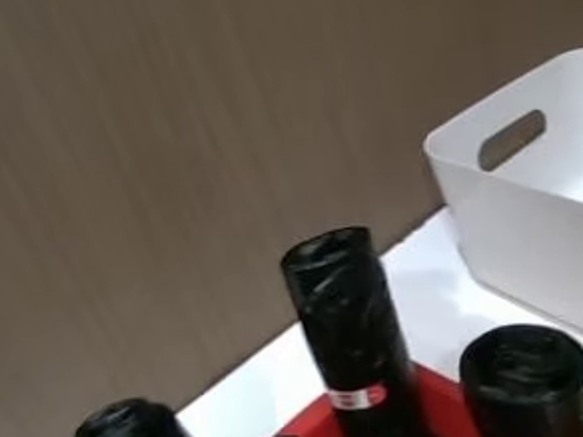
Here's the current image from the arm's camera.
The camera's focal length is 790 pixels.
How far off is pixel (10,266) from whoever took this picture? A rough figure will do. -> 0.49 m
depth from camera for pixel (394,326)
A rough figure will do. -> 0.39 m
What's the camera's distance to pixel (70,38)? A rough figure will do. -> 0.47 m
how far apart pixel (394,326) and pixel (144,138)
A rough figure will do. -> 0.22 m
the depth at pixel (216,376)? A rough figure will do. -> 0.59 m
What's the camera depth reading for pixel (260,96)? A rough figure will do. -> 0.56 m
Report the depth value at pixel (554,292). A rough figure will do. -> 0.50 m
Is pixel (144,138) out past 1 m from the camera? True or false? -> false
